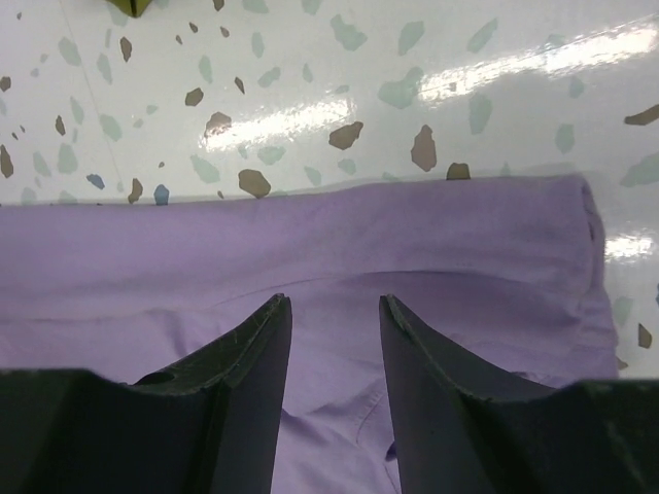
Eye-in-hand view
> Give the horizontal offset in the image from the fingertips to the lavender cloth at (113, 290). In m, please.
0.169 m to the left
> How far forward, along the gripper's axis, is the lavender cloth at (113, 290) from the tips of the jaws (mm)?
91 mm
